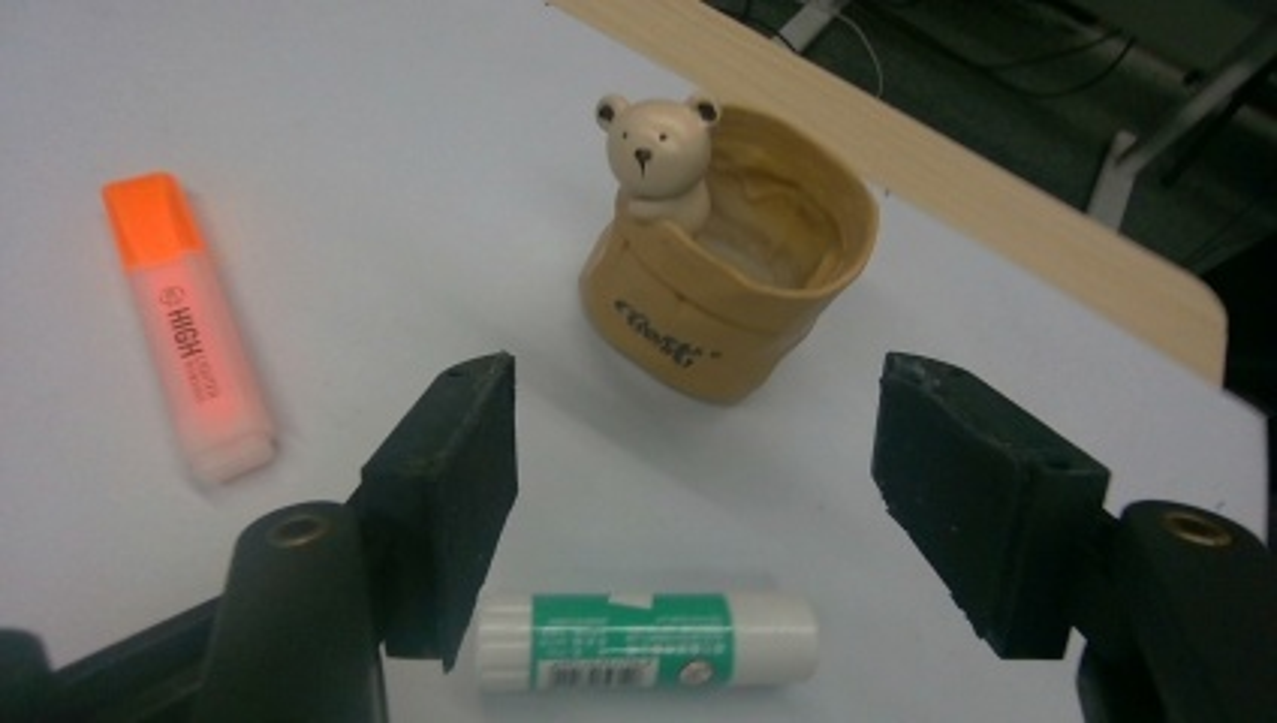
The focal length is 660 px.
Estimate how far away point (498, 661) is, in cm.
17.1
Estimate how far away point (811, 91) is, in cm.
37.8
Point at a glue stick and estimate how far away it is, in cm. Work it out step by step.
Position in the image: (649, 640)
Opposite edges: (476, 643), (817, 637)
Apparent span = √((817 - 476)² + (643 - 637)²) = 341 px
Real span ≈ 9.5 cm
Distance = focal length × real span / apparent span = 660 × 9.5 / 341 = 18.4 cm
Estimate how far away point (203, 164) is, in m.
0.257
